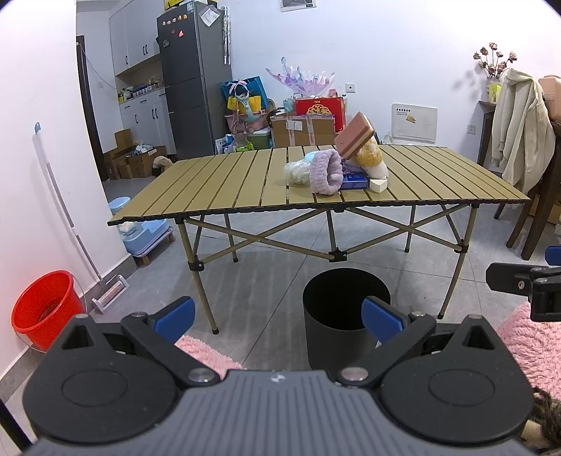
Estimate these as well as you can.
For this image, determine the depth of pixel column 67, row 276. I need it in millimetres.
730 millimetres
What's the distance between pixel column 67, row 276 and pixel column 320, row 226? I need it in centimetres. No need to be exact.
126 centimetres
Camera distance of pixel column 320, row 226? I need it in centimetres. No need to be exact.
144 centimetres
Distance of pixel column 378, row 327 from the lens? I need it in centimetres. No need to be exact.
11 centimetres
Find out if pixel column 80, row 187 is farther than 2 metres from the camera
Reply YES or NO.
NO
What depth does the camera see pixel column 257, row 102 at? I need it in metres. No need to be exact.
2.30 metres
